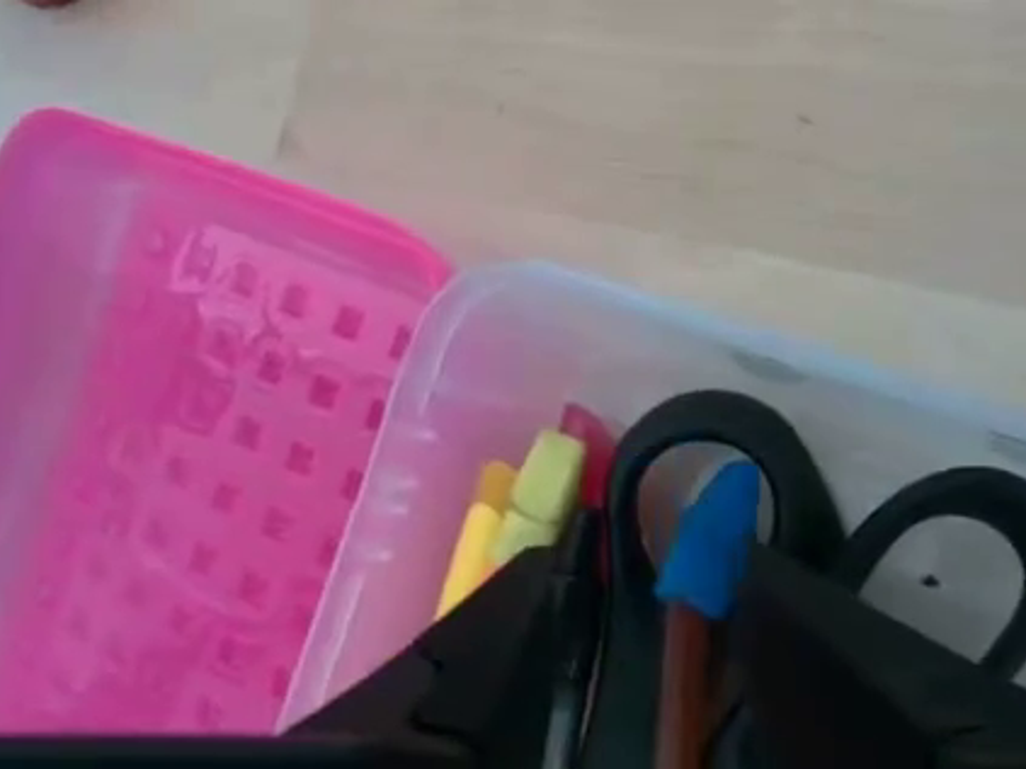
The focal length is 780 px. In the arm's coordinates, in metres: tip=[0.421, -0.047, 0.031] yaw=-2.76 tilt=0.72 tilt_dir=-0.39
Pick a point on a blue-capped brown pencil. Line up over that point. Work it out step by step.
Blue-capped brown pencil: at (704, 547)
Where the gripper would land: (668, 570)
Error right in the image ≈ 0.005 m
Error up in the image ≈ 0.004 m
Image right, in the arm's axes = (cos(yaw), sin(yaw)) = (cos(-2.76), sin(-2.76)) = (-0.928, -0.372)
Image up, in the arm's axes = (-sin(yaw), cos(yaw)) = (0.372, -0.928)
Move = error right × image right + error up × image up = 0.005 × (-0.928, -0.372) + 0.004 × (0.372, -0.928) = (-0.003, -0.006) m
New position = tip + move = (0.421, -0.047) + (-0.003, -0.006) = (0.418, -0.053) m
Distance to move = √((-0.003)² + (-0.006)²) = 0.007 m
Lined up before the move (within 0.02 m)? 0.007 < 0.02, so yes
